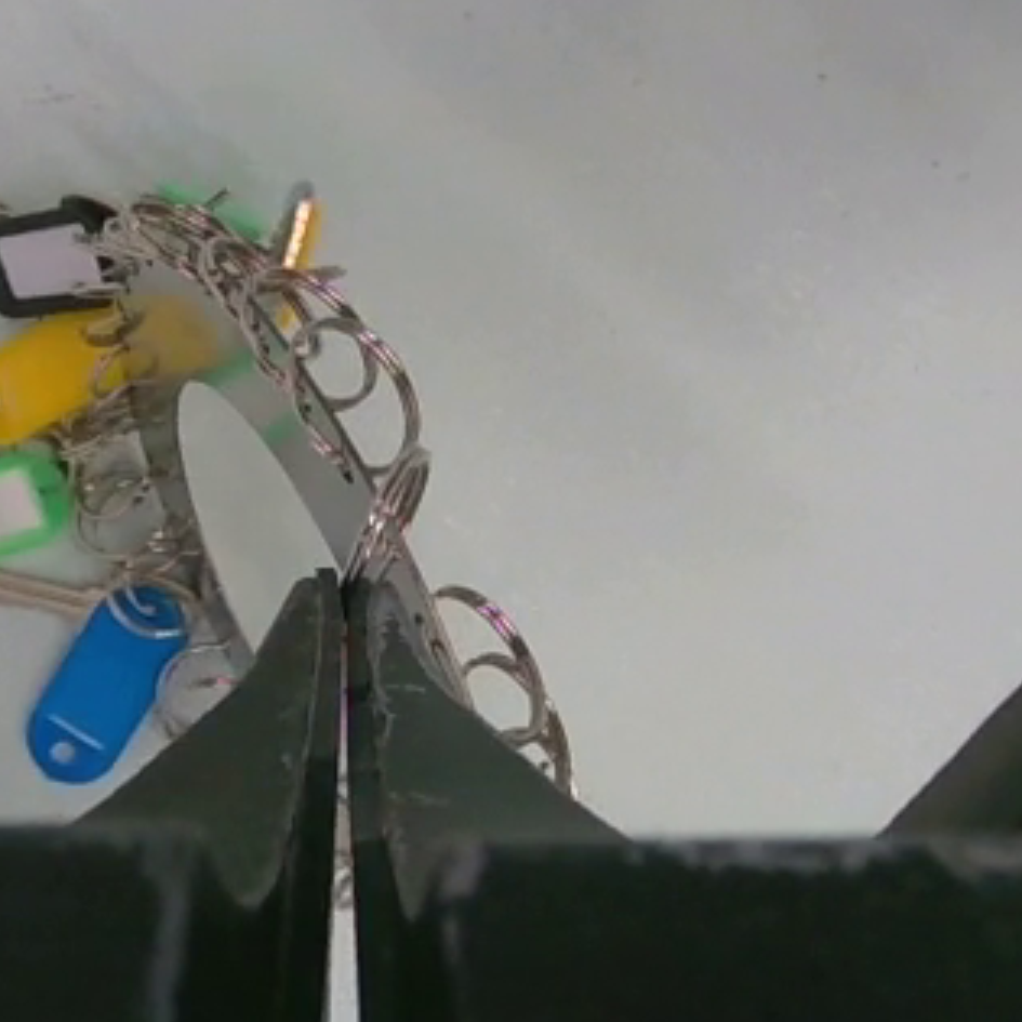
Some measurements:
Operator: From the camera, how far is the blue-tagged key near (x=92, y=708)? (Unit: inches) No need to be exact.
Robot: About 11 inches.
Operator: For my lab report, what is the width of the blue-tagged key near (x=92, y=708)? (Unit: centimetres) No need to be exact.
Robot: About 2 centimetres.
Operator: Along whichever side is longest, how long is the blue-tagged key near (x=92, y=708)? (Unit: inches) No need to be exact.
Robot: About 2 inches.
